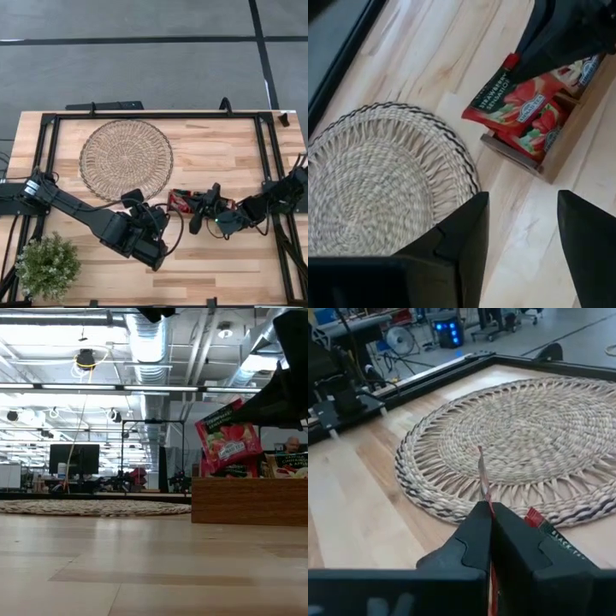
Operator: How far must the end effector move forward until its tips are level with the red tea sachet near (526, 115) (cm)?
Robot: 16.6 centimetres.
Operator: For alignment with the red tea sachet near (526, 115), how much vertical motion in the tool frame does the gripper need (cm)?
Robot: Up: 0.1 centimetres.
Operator: which way to nudge the arm for the red tea sachet near (526, 115), left or right
Robot: Right.
